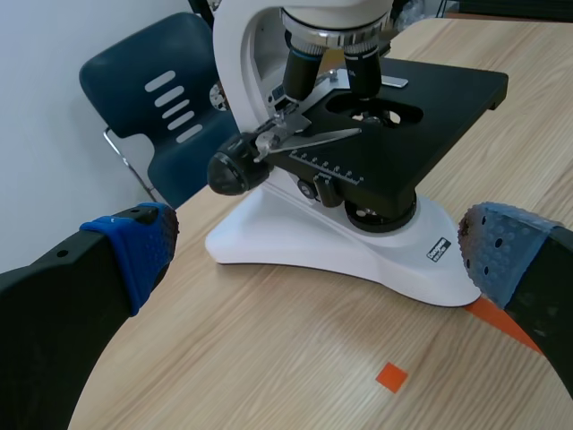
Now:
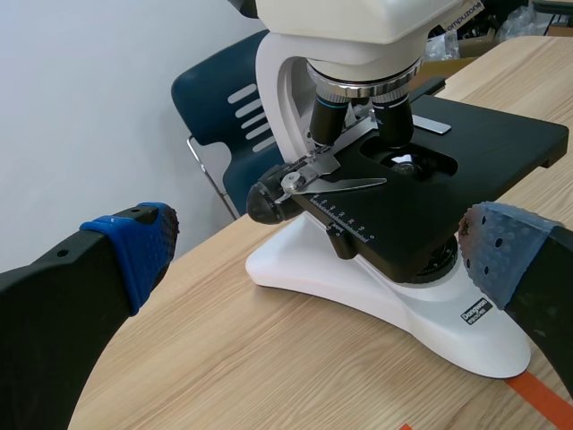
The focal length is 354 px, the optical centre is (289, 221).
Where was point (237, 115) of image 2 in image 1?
[157, 104]
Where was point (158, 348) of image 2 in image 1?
[118, 346]
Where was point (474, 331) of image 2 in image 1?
[437, 267]
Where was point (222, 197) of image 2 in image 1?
[149, 192]
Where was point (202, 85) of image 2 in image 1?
[115, 72]
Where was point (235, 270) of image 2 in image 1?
[190, 254]
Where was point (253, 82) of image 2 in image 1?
[173, 68]
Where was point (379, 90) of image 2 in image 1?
[356, 38]
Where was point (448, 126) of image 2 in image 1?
[406, 80]
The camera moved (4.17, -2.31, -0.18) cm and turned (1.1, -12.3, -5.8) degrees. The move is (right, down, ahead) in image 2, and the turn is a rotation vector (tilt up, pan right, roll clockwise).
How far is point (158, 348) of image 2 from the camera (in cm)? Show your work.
Match in image 1: (118, 346)
Lens distortion: small
Without the rotation = (118, 346) rotated by (-1.1, 12.3, 5.8) degrees = (192, 331)
Shift in x = 192 - 158 = 34 px
Pixels from centre = 192 - 289 = -97 px
Depth = (focal length * move right - pixels from centre * move ahead) / shift = (354 * 4.17 - (-97) * (-0.18)) / 34 = (1476.18 - 17.46) / 34 = 1458.72 / 34 = 42.9 cm
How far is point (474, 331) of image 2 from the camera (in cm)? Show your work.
Match in image 1: (437, 267)
Lens distortion: small
Without the rotation = (437, 267) rotated by (-1.1, 12.3, 5.8) degrees = (530, 301)
Shift in x = 530 - 474 = 56 px
Pixels from centre = 530 - 289 = 241 px
Depth = (focal length * move right - pixels from centre * move ahead) / shift = (354 * 4.17 - 241 * (-0.18)) / 56 = (1476.18 - (-43.38)) / 56 = 1519.56 / 56 = 27.1 cm
